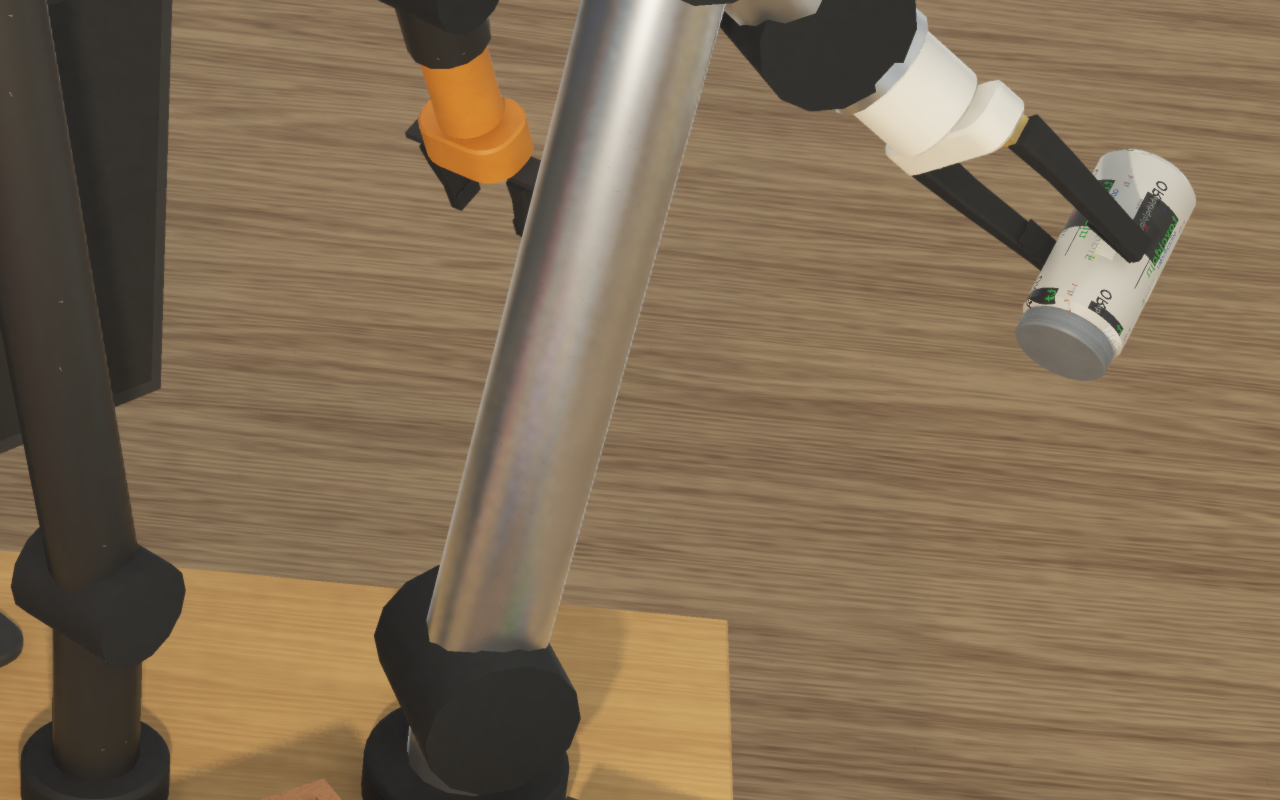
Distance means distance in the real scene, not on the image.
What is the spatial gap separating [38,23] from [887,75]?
0.530 m

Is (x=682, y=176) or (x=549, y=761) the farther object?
(x=682, y=176)

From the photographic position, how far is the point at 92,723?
1825mm

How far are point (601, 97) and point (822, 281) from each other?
2401mm

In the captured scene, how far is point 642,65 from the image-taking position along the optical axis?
161.9cm

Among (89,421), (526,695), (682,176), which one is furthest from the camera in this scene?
(682,176)

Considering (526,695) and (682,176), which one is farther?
(682,176)

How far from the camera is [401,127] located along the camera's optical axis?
4250 mm

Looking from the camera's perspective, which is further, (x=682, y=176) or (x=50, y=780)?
(x=682, y=176)

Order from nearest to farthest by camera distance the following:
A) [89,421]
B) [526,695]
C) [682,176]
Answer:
1. [89,421]
2. [526,695]
3. [682,176]

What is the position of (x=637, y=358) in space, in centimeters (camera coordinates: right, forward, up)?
(-0.3, 379.8, 5.4)

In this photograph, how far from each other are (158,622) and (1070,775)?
5.284 feet

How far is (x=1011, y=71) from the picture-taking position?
4641mm

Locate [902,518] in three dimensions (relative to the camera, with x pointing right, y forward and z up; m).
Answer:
(0.321, 3.562, -0.145)

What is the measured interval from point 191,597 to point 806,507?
1.570 meters

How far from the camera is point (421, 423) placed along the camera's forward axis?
361.4 centimetres

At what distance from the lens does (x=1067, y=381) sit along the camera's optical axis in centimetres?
387.4

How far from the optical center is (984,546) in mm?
3533

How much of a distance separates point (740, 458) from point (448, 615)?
182.6 cm

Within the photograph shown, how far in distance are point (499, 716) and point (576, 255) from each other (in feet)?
1.059

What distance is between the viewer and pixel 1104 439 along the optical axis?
376.5cm

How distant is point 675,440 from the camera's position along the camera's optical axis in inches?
143.62

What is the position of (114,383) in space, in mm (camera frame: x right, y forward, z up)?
(-372, 2059, 12)
